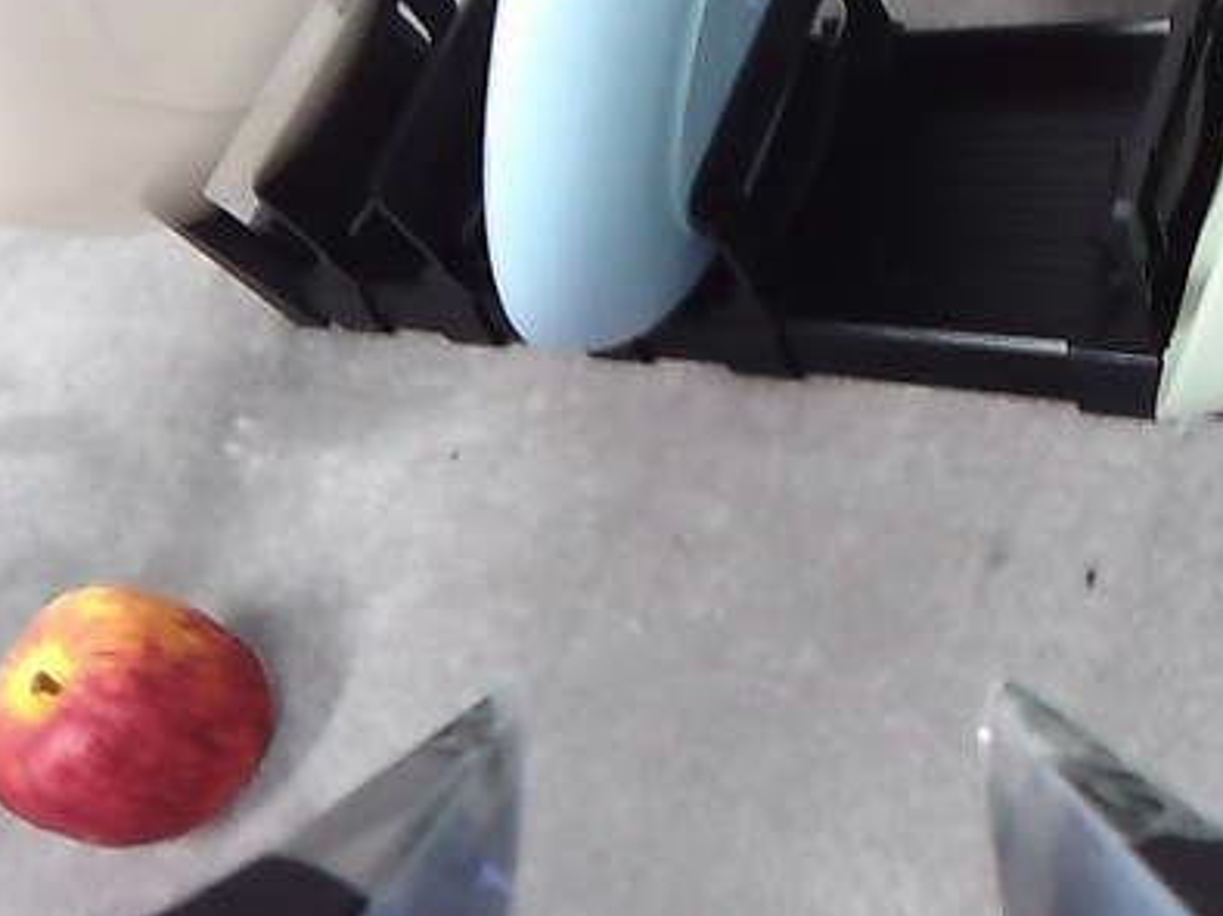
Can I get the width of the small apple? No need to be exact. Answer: 79 mm.
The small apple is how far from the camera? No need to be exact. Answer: 382 mm.
